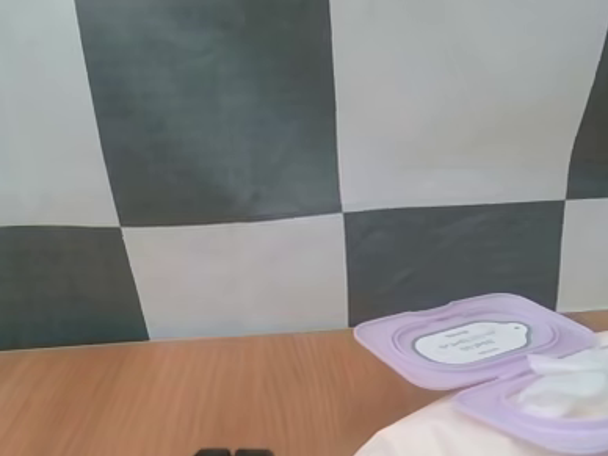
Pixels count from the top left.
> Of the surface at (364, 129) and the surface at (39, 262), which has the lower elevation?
surface at (39, 262)
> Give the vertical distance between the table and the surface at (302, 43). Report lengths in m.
0.197
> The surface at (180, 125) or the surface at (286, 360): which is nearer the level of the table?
surface at (286, 360)
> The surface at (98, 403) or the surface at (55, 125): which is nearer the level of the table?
surface at (98, 403)
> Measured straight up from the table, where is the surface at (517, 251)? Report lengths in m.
0.049
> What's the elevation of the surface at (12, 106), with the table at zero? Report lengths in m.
0.176
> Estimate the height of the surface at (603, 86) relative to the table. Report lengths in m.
0.162
